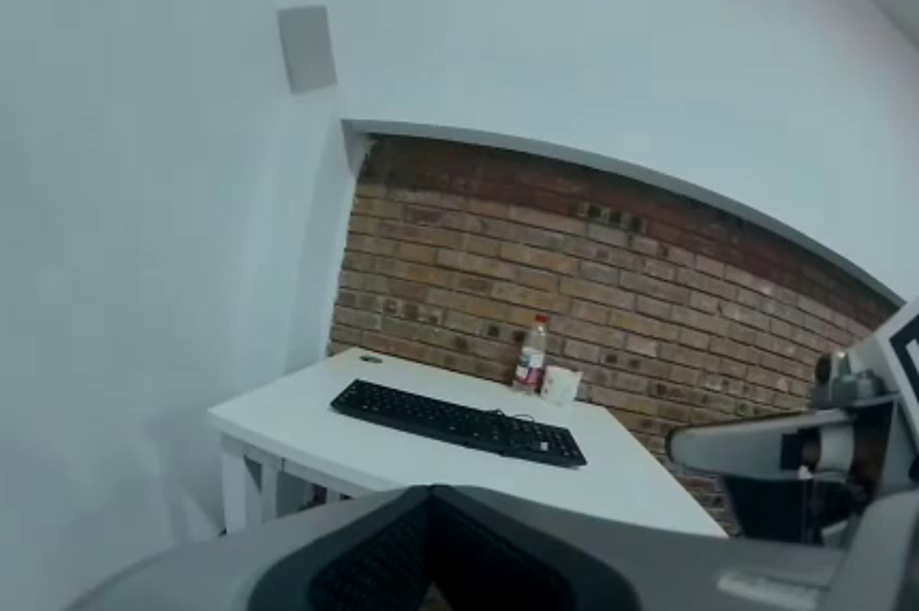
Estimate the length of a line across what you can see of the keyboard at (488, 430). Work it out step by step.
Actual size ≈ 43.7 cm
Edges: (339, 393), (581, 454)
Apparent size = √((581 − 339)² + (454 − 393)²) = 250 px
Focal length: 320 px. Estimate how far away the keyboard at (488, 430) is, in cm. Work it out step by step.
Distance from the camera = focal length × actual size ÷ apparent size = 320 × 43.7 ÷ 250 = 55.9 cm
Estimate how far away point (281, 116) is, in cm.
74.5
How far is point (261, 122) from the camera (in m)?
0.69
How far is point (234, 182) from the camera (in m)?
0.67
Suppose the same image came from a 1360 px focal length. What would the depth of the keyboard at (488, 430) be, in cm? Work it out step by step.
Distance from the camera = focal length × actual size ÷ apparent size = 1360 × 43.7 ÷ 250 = 237.7 cm
